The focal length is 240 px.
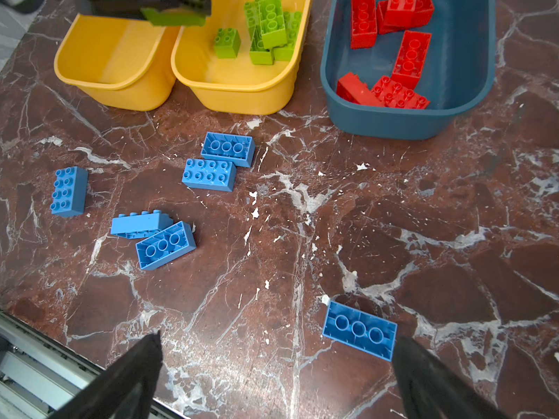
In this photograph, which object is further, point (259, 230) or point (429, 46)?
point (429, 46)

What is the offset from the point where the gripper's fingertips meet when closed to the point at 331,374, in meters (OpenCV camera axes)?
(0.055, 0.106, 0.146)

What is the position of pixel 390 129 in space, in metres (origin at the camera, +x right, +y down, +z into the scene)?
(0.123, -0.083, 0.267)

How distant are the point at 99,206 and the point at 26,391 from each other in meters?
0.226

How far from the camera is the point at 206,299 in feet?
0.912

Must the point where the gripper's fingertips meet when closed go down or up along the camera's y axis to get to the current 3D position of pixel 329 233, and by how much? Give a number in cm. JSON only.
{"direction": "up", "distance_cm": 2.4}

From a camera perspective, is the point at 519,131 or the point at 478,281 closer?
the point at 478,281

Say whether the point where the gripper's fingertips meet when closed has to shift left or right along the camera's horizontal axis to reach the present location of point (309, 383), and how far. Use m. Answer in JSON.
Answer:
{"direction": "right", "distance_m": 0.033}

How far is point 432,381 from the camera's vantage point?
7.1 centimetres

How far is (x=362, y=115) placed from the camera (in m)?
0.251

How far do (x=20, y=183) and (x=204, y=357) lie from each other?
1.315 ft

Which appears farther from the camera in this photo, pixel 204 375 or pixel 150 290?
pixel 150 290

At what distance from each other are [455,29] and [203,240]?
0.412m

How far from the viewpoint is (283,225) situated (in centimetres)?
28.9

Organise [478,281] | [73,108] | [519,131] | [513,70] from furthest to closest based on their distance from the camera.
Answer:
[73,108]
[513,70]
[519,131]
[478,281]

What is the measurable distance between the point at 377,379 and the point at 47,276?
431 millimetres

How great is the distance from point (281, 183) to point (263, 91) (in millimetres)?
104

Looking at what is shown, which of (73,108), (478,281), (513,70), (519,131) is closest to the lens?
(478,281)

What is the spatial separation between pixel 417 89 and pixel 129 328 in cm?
45.5

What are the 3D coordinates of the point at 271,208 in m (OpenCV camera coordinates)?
(-0.011, -0.001, 0.297)

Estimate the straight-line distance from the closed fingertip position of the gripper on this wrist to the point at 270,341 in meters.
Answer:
0.183

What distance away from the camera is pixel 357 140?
0.305 metres

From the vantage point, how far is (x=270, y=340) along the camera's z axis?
25.6cm

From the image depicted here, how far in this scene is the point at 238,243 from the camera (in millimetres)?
291

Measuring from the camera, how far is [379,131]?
276mm

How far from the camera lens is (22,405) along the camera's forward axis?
0.273 m

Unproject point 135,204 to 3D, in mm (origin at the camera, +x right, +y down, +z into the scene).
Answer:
(-202, -7, 326)
